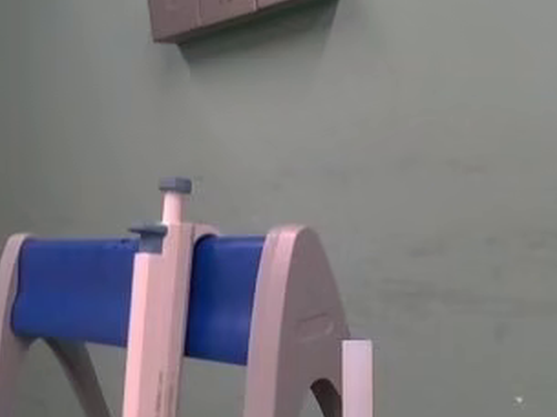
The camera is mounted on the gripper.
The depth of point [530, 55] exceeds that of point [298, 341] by 0.305 m.
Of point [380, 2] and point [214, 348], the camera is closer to point [214, 348].
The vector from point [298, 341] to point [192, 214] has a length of 0.610 m.
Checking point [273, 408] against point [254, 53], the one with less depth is point [273, 408].
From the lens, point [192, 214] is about 0.951 m away.
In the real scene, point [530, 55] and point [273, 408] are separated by 0.461 m, point to point.
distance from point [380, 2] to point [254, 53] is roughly 0.174 m
